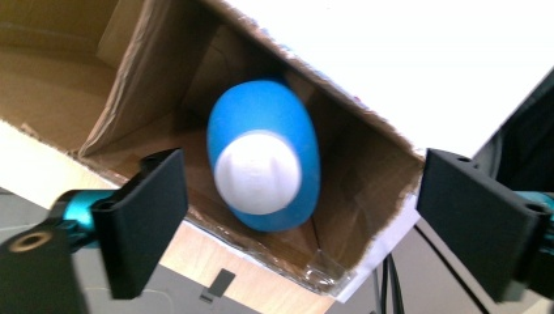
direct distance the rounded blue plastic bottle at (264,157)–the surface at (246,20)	60 millimetres.
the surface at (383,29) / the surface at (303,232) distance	204 millimetres.
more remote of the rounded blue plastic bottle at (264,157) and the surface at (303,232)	The surface at (303,232).
